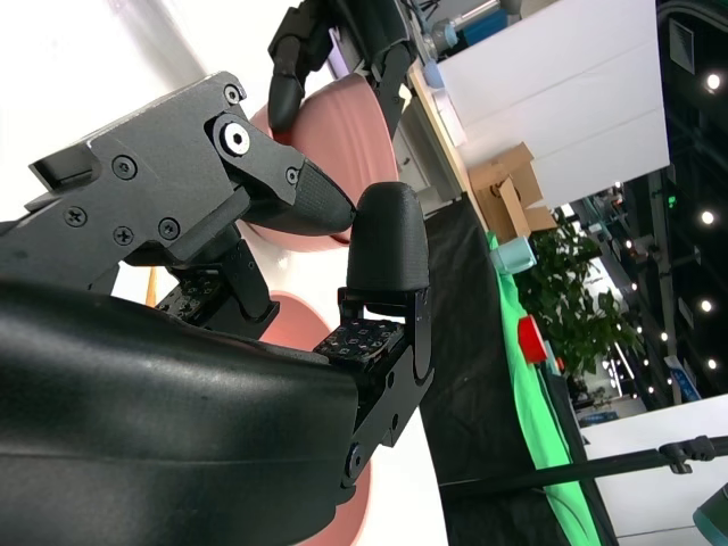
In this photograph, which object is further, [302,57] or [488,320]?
[488,320]

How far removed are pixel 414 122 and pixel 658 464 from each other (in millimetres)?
1464

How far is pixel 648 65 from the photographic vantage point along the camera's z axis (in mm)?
1889

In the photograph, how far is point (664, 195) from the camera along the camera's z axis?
12.256 feet

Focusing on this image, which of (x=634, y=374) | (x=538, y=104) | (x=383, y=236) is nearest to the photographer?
(x=383, y=236)

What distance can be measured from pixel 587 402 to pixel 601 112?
270.4 centimetres

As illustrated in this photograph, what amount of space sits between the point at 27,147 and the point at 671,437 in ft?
6.39

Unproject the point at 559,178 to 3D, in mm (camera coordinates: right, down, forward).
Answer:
(972, -495, 2260)

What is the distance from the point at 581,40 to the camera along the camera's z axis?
1.82 meters

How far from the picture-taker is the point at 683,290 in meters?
4.13

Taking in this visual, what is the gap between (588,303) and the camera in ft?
11.75

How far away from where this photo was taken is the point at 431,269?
108.2 centimetres

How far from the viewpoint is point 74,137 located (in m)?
0.22

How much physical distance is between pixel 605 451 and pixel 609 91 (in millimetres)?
1510

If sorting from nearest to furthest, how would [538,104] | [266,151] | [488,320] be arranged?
[266,151]
[488,320]
[538,104]

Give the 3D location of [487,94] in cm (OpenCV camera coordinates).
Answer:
(53.3, -79.9, 197.4)

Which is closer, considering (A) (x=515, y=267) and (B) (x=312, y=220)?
(B) (x=312, y=220)

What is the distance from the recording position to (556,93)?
1.97 metres

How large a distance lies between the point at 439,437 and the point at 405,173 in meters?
1.31

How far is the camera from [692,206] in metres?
3.74

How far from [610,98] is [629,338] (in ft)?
6.96

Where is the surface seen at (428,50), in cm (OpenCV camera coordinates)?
(26.3, -96.6, 191.3)

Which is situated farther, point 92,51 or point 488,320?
point 488,320
